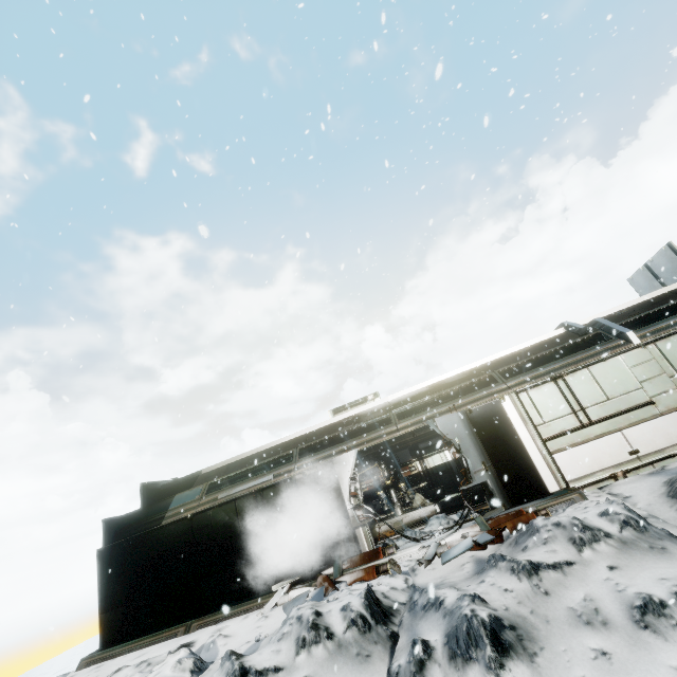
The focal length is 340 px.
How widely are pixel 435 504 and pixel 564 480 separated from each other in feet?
24.1

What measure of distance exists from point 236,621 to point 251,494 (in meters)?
3.08

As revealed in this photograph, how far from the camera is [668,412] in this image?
8742mm

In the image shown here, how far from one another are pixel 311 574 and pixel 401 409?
5.64 meters

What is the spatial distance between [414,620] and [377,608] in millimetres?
657

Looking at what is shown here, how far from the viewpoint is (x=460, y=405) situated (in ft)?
34.2

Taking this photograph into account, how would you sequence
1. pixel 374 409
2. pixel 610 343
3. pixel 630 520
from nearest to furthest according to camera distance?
pixel 630 520 → pixel 610 343 → pixel 374 409

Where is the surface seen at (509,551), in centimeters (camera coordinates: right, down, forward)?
(333, 415, 659)

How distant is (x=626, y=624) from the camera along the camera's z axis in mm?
4254

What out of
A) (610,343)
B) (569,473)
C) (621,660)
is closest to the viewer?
(621,660)

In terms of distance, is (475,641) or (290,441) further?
(290,441)

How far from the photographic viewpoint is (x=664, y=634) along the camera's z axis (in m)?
4.01

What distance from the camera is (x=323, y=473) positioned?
1015 cm

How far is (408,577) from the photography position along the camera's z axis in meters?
7.57

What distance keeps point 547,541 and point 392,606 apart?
10.0 feet

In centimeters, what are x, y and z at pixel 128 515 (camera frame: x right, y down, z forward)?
(-781, 659, 1259)

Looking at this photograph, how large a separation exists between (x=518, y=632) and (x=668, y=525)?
3.96m

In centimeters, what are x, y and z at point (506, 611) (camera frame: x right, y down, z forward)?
(241, 394, 488)

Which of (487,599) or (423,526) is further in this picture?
(423,526)

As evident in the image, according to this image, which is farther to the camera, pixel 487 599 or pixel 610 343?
pixel 610 343

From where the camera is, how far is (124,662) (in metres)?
8.64

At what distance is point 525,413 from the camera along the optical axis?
9664 millimetres

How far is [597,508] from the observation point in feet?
20.7
